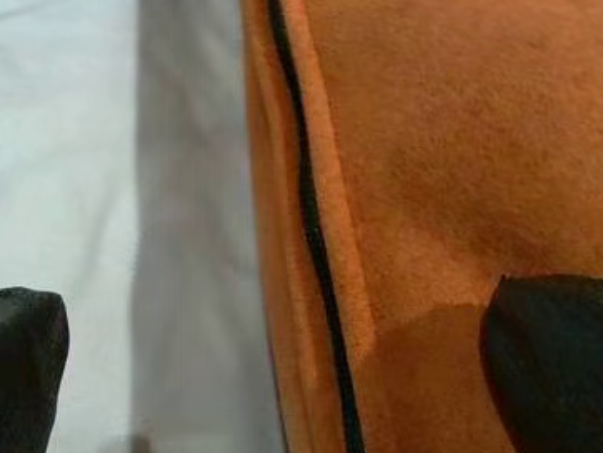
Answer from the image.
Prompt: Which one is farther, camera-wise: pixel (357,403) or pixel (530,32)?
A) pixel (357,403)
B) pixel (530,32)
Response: B) pixel (530,32)

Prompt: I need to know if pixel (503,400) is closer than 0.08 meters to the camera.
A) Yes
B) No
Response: B) No

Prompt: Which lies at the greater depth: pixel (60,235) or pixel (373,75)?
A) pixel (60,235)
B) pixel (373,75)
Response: A) pixel (60,235)

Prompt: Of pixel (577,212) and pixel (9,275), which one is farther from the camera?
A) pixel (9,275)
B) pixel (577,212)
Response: A) pixel (9,275)

